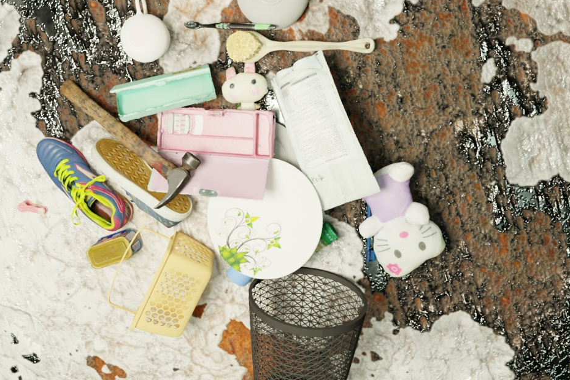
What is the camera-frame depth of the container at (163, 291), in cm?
110.8
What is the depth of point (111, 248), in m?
1.123
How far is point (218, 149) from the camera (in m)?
1.040
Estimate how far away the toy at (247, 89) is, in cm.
106.5
